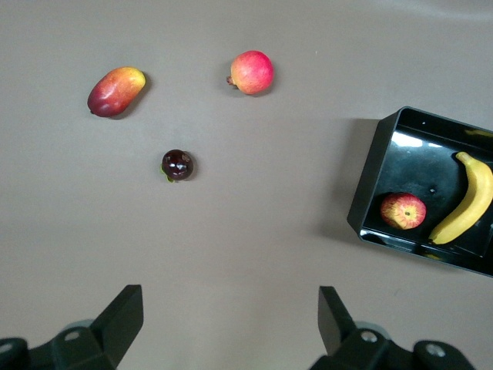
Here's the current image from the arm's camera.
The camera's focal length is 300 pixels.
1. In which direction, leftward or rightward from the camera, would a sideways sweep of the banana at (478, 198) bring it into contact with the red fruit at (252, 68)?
leftward
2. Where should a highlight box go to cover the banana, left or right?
right
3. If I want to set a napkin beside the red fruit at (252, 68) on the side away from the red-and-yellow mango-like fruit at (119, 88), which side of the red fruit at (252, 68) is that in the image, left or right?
right
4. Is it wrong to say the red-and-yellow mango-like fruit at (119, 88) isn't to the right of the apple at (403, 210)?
no
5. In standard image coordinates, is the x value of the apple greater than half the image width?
yes
